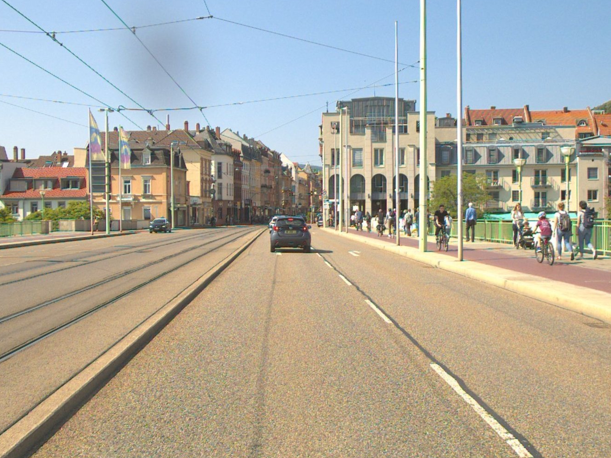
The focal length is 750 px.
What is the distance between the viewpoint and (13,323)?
1011 cm

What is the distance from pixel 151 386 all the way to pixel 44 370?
3.39ft

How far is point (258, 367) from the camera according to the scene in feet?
24.8

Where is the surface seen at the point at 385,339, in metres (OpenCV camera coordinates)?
(1.00, 1.31, 9.35)

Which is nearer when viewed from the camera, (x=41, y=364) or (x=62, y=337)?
(x=41, y=364)

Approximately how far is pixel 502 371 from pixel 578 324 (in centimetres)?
381

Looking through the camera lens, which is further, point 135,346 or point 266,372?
point 135,346

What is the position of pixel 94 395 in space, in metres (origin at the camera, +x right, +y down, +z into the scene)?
(-1.77, 1.33, 6.26)

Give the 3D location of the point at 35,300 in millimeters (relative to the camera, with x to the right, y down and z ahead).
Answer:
(-4641, 1174, 12804)

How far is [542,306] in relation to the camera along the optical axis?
12842 millimetres

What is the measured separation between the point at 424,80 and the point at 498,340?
20.6 metres

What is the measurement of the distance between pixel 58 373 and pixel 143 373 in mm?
796

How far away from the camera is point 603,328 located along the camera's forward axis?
10.4 meters

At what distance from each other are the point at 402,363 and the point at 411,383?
102cm

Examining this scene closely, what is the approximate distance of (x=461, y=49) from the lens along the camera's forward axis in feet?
74.1

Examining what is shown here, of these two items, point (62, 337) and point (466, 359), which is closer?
point (466, 359)

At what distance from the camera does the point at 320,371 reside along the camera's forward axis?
7473 millimetres

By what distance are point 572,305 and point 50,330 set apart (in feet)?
27.4

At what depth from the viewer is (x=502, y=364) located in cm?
779

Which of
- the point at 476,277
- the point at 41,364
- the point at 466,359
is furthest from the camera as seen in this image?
the point at 476,277

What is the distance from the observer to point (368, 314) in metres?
11.6

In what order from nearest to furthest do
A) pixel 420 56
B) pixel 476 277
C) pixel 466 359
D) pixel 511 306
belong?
pixel 466 359, pixel 511 306, pixel 476 277, pixel 420 56

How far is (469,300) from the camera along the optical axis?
13675 millimetres
